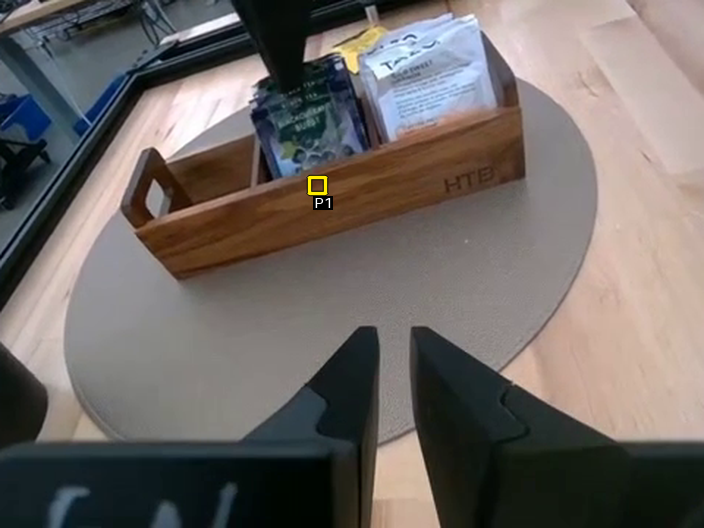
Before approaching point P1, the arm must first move 3.1 centimetres left and 0.6 centimetres up.
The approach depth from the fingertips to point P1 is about 18.4 centimetres.
